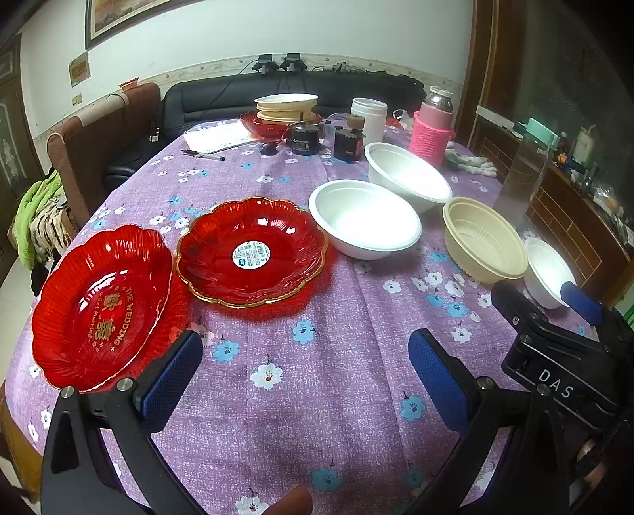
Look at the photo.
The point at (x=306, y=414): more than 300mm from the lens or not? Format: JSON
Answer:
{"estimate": false}
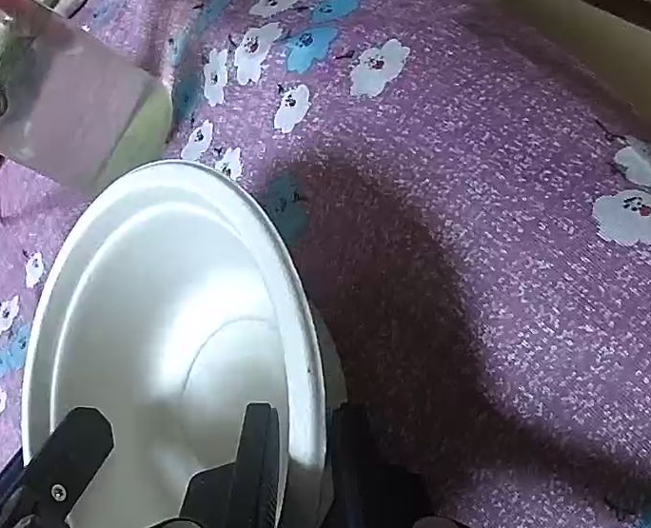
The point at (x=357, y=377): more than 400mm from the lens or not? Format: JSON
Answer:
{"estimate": false}
